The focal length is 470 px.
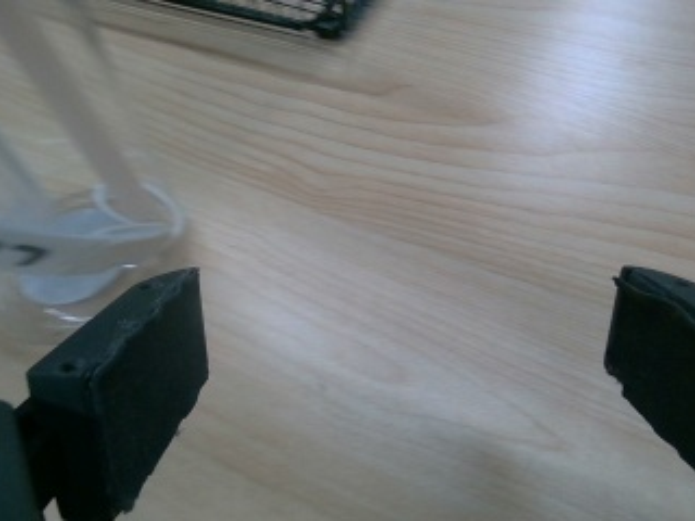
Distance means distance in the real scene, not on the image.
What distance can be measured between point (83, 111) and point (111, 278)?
0.330 feet

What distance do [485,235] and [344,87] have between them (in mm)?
102

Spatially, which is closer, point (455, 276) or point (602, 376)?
point (602, 376)

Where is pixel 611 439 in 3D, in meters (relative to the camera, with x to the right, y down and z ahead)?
(0.075, 0.051, 0.131)

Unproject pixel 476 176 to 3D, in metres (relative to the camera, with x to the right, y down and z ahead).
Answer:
(0.052, -0.034, 0.188)

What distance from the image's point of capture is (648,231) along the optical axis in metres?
0.170

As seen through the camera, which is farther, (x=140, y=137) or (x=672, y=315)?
(x=140, y=137)

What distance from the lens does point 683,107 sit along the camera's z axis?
207 millimetres

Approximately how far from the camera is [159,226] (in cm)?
17.9

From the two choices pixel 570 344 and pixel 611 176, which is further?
pixel 611 176

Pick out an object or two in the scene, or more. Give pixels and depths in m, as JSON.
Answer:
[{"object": "white lid", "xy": [27, 205], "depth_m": 0.189}]

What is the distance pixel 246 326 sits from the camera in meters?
0.156

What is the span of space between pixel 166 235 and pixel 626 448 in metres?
0.165

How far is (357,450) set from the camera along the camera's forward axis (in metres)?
0.133

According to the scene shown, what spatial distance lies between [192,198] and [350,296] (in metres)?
0.077

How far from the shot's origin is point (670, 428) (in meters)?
0.078

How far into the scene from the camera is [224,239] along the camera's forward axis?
176 millimetres

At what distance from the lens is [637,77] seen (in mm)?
220
